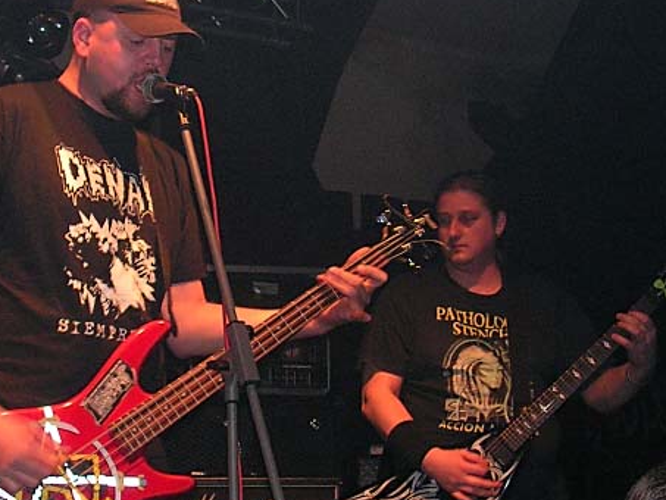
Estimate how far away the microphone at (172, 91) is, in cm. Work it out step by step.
Edges: (143, 81), (197, 100)
Physical span across the line of sight ~ 9.6 cm
Span in the image = sqrt((197 - 143)**2 + (100 - 81)**2) = 57 px
Focal length ~ 1160 px
Depth = focal length * physical span / span in the image = 1160 * 9.6 / 57 = 195.4 cm
